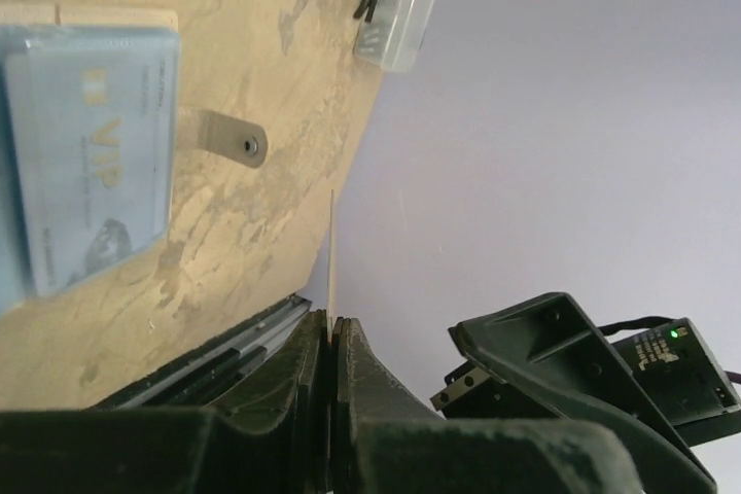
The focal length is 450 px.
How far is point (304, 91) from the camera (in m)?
0.368
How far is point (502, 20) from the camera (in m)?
0.651
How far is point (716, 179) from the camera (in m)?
0.612
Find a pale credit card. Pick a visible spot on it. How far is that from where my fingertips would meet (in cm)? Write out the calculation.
Where the fingertips would meet: pixel (334, 322), depth ≈ 14.8 cm
Pale credit card: pixel (92, 77), depth ≈ 14.4 cm
Ahead = object depth - fingertip depth = 14.4 - 14.8 = -0.4 cm
Right of the fingertips ≈ -7.9 cm
Down from the fingertips ≈ -8.1 cm
Distance = √(ahead² + right² + down²) = √((-0.4)² + (-7.9)² + (-8.1)²) = 11.3 cm
